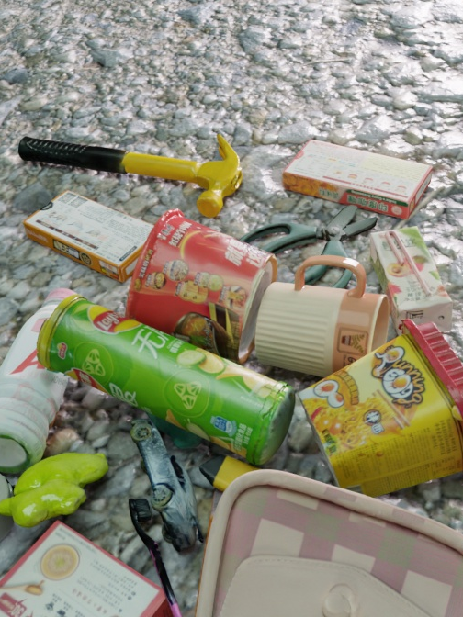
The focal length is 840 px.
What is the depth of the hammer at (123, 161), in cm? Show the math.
Edge pixels: (24, 160), (239, 157)
Real span across the line of sight ≈ 26.8 cm
Apparent span = √((239 - 24)² + (160 - 157)²) = 215 px
Distance from the camera = focal length · real span / apparent span = 840 · 26.8 / 215 = 104.7 cm
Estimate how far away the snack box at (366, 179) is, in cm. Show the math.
Edge pixels: (289, 163), (423, 193)
Real span across the line of sight ≈ 16.0 cm
Apparent span = √((423 - 289)² + (193 - 163)²) = 137 px
Distance from the camera = focal length · real span / apparent span = 840 · 16.0 / 137 = 98.1 cm
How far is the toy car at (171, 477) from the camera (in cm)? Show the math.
Edge pixels: (147, 419), (172, 546)
Real span across the line of sight ≈ 10.6 cm
Apparent span = √((172 - 147)² + (546 - 419)²) = 129 px
Distance from the camera = focal length · real span / apparent span = 840 · 10.6 / 129 = 69.0 cm
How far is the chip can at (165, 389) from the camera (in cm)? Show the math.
Edge pixels: (45, 321), (287, 432)
Real span across the line of sight ≈ 22.6 cm
Apparent span = √((287 - 45)² + (432 - 321)²) = 266 px
Distance from the camera = focal length · real span / apparent span = 840 · 22.6 / 266 = 71.4 cm
